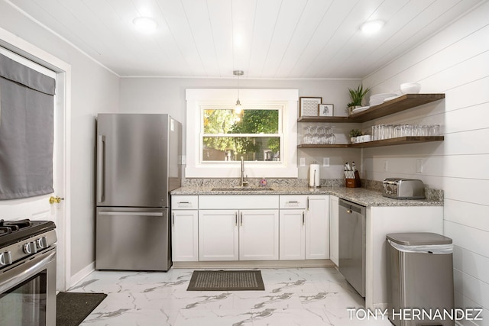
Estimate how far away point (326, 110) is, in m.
3.736
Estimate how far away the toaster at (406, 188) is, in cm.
244.9
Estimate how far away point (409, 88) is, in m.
2.402
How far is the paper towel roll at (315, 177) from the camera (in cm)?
361.5
